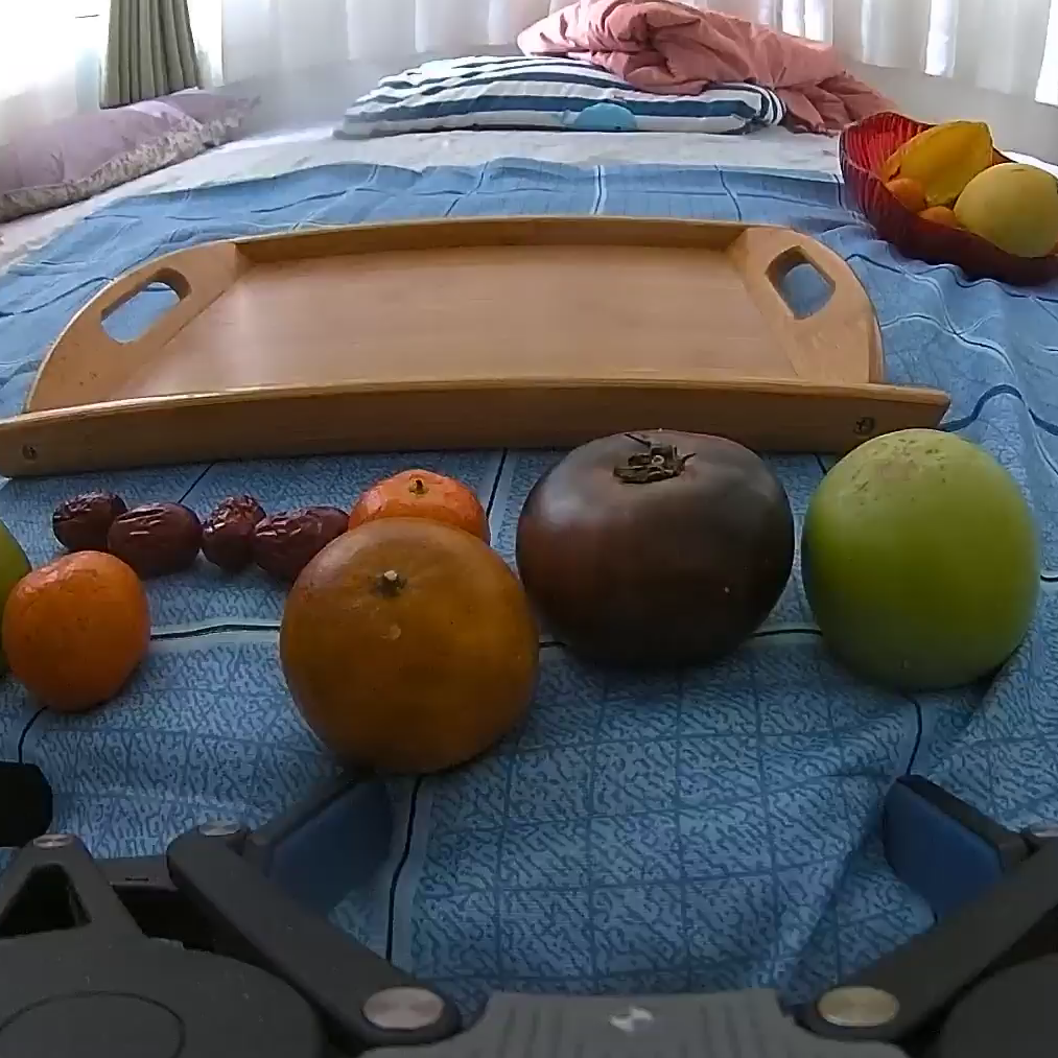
**narrower than 3 cm, the small dark fruit seen at (657, 541)? (Y/N)**
N

**I'd like the distance from the camera to the small dark fruit seen at (657, 541). I need it in centimetres.**
~16.3 cm

**Seen from the camera, which is farther off, the wooden tray or the big round green fruit seen at (918, 546)?**
the wooden tray

